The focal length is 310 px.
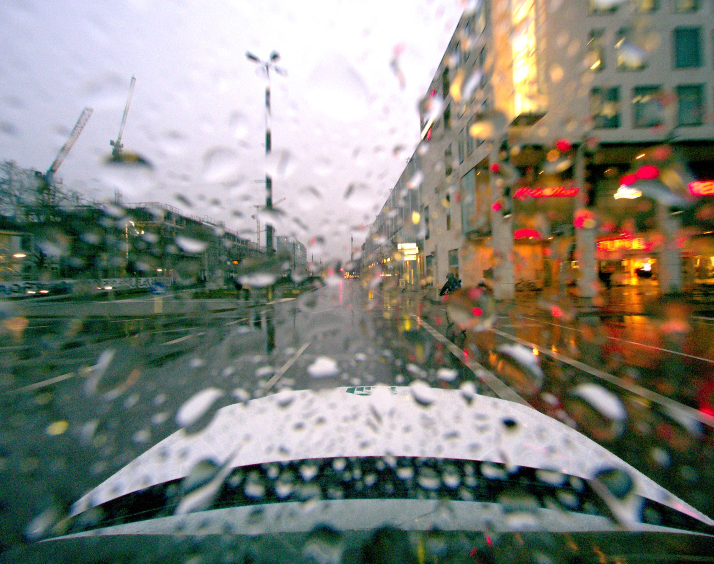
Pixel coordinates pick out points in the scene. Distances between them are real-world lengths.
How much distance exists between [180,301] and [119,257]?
8.81ft

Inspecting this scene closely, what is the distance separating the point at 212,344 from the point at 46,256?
86587 mm

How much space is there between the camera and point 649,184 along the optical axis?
68.4 feet

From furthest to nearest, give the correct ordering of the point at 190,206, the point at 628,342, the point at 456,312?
the point at 190,206
the point at 456,312
the point at 628,342

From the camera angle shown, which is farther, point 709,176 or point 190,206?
point 709,176

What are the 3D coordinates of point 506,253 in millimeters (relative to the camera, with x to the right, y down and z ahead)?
(9044, -1706, 18085)

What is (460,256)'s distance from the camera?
24.3m

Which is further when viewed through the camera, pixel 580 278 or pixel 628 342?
pixel 580 278

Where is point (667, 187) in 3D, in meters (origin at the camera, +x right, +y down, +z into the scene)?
(18.86, -5.65, 17.69)

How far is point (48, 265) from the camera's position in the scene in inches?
2419

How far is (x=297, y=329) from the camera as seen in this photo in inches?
359

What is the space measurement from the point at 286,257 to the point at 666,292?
48208 millimetres

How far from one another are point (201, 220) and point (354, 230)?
18.1 metres

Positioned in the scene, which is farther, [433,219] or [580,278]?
[433,219]

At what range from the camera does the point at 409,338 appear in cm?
2984

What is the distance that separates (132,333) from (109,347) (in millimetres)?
810

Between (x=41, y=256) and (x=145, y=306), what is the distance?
72565mm

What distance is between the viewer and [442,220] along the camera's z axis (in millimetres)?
28511

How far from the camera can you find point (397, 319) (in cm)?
3018

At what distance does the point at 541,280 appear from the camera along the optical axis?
24.8m

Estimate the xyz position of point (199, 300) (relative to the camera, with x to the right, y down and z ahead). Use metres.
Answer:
(-6.74, 0.75, 13.37)

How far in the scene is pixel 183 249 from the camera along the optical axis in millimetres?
13085

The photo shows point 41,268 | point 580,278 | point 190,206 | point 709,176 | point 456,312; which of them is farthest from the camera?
point 41,268
